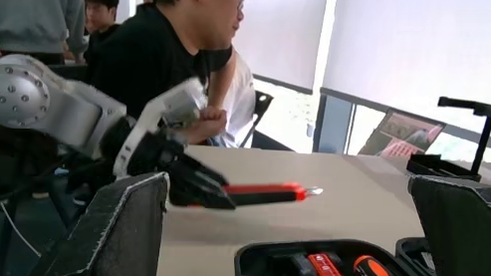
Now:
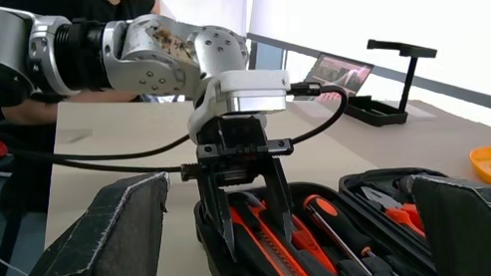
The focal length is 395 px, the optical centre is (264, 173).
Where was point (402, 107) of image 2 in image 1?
[475, 169]
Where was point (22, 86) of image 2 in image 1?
moved
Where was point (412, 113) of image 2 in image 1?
[487, 176]
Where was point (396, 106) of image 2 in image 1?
[468, 167]
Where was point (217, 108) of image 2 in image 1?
moved
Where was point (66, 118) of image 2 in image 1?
hidden
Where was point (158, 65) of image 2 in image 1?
moved
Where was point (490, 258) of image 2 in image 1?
on the gripper
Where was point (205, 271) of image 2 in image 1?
out of view
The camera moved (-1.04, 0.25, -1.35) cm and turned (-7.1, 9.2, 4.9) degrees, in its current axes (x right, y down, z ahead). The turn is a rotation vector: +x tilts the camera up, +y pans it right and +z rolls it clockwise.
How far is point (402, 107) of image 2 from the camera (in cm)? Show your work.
Match in image 1: (475, 169)
Lens distortion: small
Corrected for the turn = (475, 169) rotated by (7.1, -9.2, -4.9) degrees = (398, 107)
Shift in x = 398 - 402 = -4 px, too small to triangulate
Depth: about 76.4 cm
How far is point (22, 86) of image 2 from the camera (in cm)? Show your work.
Match in image 1: it moved, so can't triangulate
Depth: about 31.4 cm
